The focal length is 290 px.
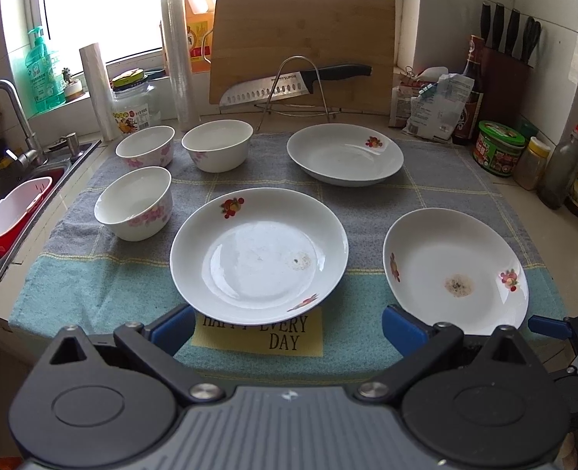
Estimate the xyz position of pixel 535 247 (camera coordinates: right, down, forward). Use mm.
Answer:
(372, 18, 316)

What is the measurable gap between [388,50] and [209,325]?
0.544 meters

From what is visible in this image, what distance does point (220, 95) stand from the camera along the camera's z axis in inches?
20.42

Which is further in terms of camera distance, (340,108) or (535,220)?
(340,108)

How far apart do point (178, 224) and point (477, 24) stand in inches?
29.02

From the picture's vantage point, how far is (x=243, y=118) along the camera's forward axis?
1.931 ft

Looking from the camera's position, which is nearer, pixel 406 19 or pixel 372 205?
pixel 372 205

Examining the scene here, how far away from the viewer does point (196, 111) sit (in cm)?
55.5

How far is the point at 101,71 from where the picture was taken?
0.467 meters

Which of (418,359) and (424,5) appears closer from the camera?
(418,359)

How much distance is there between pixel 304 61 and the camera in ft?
1.544

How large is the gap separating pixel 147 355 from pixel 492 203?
1.638 ft

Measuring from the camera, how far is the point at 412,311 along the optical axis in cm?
25.7

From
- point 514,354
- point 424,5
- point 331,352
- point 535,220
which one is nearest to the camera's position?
point 514,354

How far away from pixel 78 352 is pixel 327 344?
8.46 inches

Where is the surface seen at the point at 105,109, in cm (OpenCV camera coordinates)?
(-42.0, -28.8, 51.6)

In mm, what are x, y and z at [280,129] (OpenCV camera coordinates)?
(-17, -208, 545)

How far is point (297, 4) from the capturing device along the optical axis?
1.387ft

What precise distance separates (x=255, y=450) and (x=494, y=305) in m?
0.319

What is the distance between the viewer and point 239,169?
1.469ft

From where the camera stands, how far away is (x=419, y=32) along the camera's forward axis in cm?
46.4

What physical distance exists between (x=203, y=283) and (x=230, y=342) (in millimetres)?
68

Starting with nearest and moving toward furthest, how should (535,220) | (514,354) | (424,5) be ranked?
(514,354), (535,220), (424,5)
